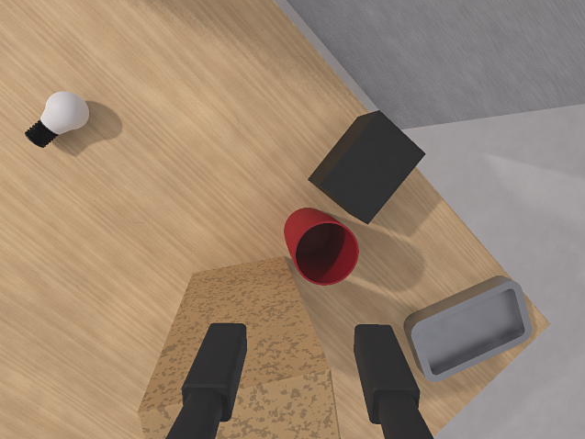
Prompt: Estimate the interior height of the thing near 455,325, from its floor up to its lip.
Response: about 0.008 meters

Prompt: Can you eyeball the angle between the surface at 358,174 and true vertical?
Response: about 90°

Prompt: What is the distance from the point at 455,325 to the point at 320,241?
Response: about 0.145 meters

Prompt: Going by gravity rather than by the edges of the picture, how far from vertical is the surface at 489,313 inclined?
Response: about 90°

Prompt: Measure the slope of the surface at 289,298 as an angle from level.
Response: about 90°

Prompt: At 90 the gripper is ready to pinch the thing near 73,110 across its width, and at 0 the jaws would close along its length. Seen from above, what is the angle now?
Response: about 40°

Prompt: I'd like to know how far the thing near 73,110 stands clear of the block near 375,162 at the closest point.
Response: about 0.157 meters

